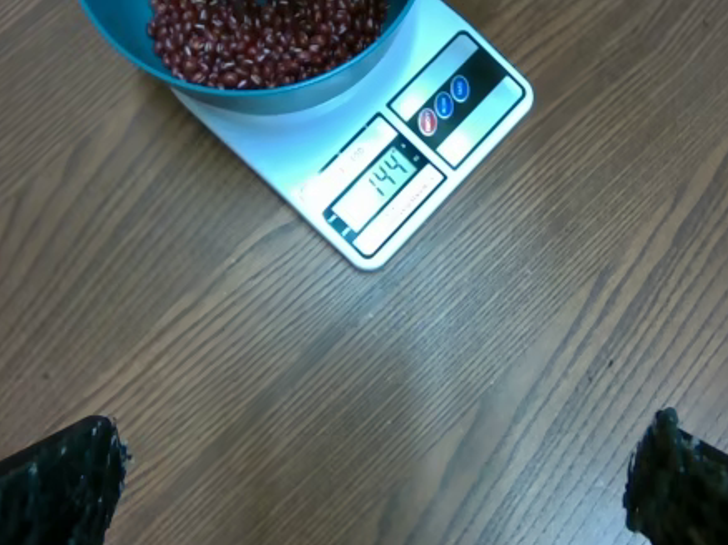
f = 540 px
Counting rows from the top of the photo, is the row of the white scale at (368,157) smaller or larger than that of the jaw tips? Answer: smaller
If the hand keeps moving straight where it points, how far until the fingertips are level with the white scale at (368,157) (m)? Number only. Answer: 0.235
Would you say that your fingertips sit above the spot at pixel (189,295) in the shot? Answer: no
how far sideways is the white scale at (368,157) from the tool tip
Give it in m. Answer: left by 0.010
